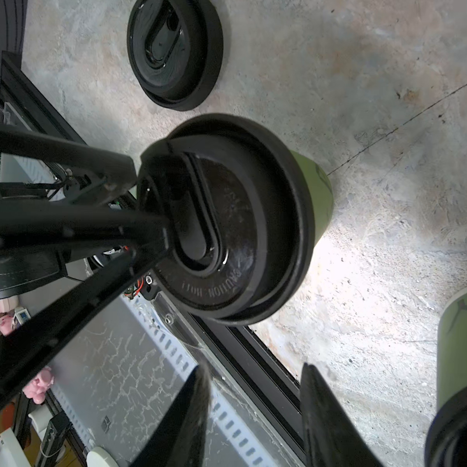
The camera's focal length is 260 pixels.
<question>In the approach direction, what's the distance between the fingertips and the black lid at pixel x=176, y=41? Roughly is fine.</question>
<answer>18 cm</answer>
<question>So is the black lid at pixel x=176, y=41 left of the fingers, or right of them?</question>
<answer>Left</answer>
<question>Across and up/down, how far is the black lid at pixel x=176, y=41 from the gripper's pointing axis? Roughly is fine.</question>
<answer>Left 6 cm, up 12 cm</answer>
